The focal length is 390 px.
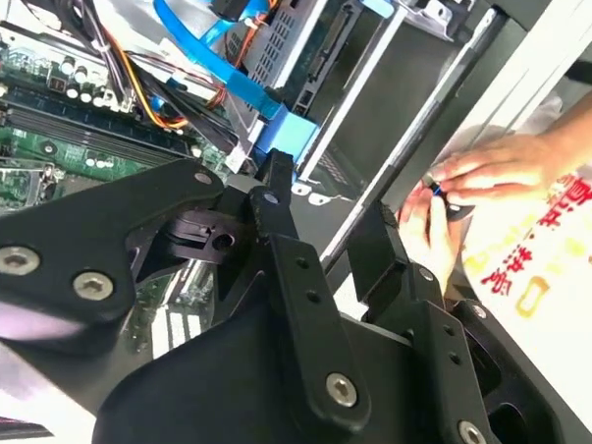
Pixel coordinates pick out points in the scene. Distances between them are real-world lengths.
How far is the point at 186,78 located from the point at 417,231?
0.328 meters

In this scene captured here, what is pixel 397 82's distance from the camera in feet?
0.889

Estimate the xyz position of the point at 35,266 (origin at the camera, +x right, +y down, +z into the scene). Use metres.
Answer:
(-0.041, 0.007, 0.061)

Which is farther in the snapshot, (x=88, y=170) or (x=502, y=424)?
(x=88, y=170)

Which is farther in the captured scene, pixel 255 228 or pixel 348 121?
pixel 348 121

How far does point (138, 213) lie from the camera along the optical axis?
0.082 m

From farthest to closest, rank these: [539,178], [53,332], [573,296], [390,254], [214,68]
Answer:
1. [573,296]
2. [539,178]
3. [214,68]
4. [390,254]
5. [53,332]

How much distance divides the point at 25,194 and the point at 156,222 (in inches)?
12.37

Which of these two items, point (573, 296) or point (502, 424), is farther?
point (573, 296)

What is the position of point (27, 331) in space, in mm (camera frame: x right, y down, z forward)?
(-40, 16, 58)

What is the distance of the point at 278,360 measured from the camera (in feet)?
0.230

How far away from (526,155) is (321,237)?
0.309 m

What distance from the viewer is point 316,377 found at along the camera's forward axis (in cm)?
6.2

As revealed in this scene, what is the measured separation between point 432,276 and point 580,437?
5.1 cm

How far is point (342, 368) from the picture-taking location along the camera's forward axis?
6.6cm

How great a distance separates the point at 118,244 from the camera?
0.073 m

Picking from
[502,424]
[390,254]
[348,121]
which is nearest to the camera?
[502,424]

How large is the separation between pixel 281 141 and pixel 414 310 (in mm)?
140

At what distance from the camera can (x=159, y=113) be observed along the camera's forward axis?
11.57 inches

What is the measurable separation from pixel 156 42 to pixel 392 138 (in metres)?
0.202

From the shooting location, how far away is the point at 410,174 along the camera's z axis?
9.42 inches

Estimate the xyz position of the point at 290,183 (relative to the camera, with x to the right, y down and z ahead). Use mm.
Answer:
(-2, -13, 131)

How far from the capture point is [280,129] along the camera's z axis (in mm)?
212
